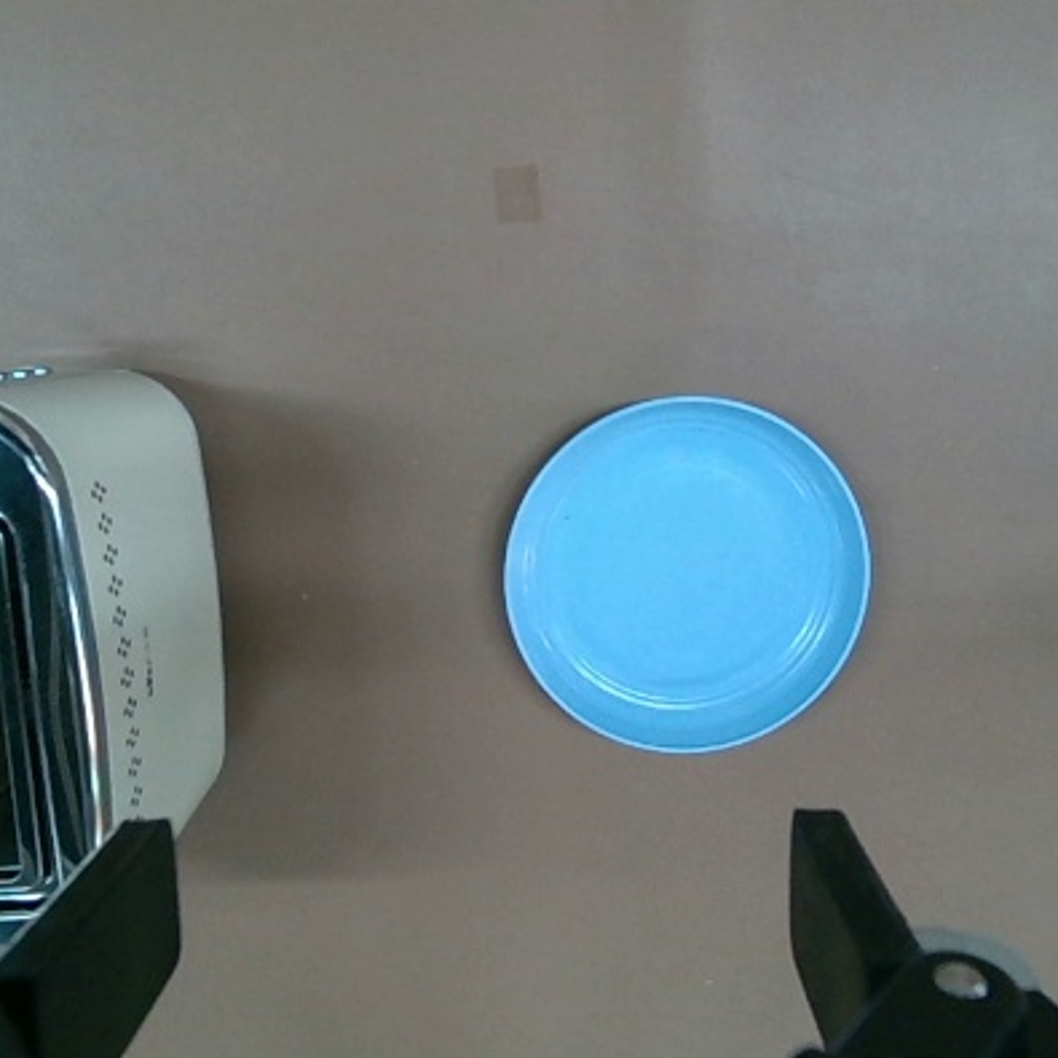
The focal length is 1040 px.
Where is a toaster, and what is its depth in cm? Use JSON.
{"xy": [9, 520], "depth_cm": 38.7}
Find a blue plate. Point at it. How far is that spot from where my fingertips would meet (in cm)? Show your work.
Where the fingertips would meet: pixel (492, 838), depth: about 16.4 cm
Blue plate: pixel (689, 553), depth: about 57.6 cm
Forward = object depth - fingertip depth = 57.6 - 16.4 = 41.2 cm
Right of the fingertips: about 8.3 cm
Down from the fingertips: about -0.3 cm
Straight-line distance = sqrt(forward^2 + right^2 + down^2) = sqrt(41.2^2 + 8.3^2 + (-0.3)^2) = 42.0 cm
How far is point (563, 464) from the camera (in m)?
0.557
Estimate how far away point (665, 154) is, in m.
0.554
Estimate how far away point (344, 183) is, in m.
0.551
